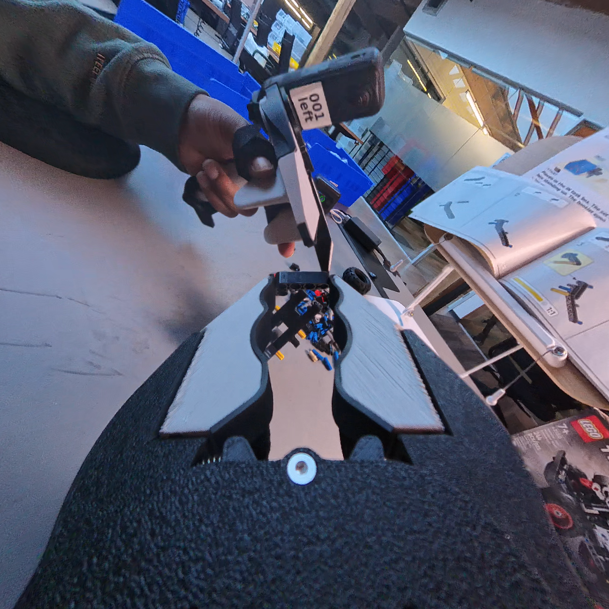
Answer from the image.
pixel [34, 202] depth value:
0.202 metres
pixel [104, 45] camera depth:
0.210 metres
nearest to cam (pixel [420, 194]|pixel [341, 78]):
pixel [341, 78]
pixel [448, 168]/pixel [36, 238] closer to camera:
pixel [36, 238]
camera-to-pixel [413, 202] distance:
4.701 metres
